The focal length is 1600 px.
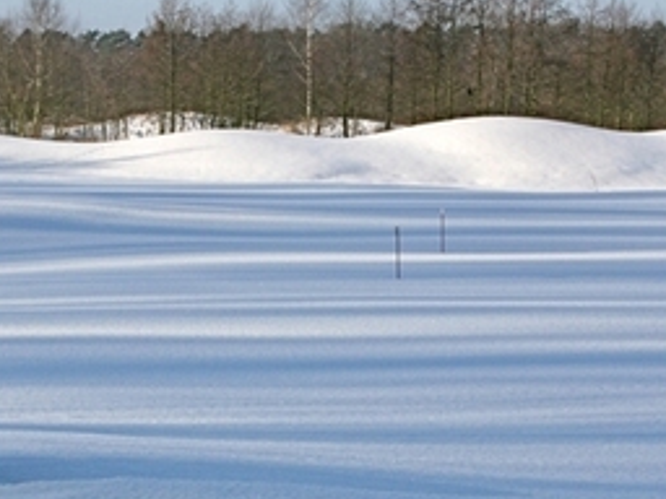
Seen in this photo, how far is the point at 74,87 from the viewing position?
222 ft

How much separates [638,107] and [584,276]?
140 feet

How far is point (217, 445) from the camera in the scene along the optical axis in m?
7.71

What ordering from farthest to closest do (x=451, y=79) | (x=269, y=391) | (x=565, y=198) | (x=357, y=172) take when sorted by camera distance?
(x=451, y=79), (x=357, y=172), (x=565, y=198), (x=269, y=391)

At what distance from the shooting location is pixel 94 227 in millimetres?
21427

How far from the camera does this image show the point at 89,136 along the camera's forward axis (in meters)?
62.2

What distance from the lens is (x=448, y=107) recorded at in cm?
5621

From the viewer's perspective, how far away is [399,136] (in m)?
36.8

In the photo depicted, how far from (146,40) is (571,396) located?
5411 cm

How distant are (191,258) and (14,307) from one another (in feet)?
14.6

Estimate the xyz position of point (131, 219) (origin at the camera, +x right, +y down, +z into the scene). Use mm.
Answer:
(-2836, -425, 22403)

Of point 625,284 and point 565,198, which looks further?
point 565,198

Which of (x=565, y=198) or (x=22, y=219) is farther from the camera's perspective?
(x=565, y=198)

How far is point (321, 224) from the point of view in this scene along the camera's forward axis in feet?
74.6

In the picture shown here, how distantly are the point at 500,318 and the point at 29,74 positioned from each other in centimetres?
4678

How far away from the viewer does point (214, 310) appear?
1374 centimetres

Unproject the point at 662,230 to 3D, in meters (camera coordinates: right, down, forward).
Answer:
(4.54, -0.26, 22.63)

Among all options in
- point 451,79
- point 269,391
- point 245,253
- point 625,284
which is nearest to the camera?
point 269,391

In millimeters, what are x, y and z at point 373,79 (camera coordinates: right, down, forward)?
(1549, -6649, 63160)

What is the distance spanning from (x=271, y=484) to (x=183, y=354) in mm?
4605

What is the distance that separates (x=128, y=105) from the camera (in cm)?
6906

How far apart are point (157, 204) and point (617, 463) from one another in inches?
698
